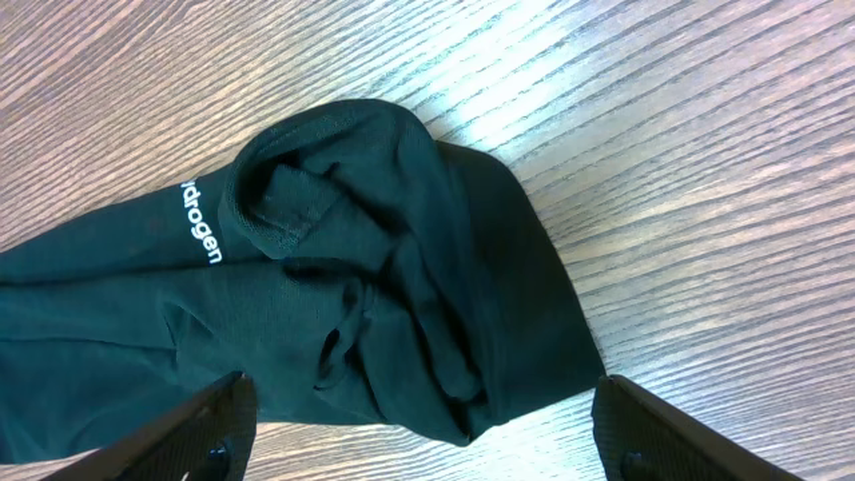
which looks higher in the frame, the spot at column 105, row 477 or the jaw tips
The jaw tips are higher in the frame.
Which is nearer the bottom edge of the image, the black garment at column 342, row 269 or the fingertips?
The fingertips are nearer the bottom of the image than the black garment at column 342, row 269.
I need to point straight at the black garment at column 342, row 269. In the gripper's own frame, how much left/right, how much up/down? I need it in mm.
It's 45 mm to the left and 42 mm down in the gripper's frame.
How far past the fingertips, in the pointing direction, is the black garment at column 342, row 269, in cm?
Around 13.6 cm forward.
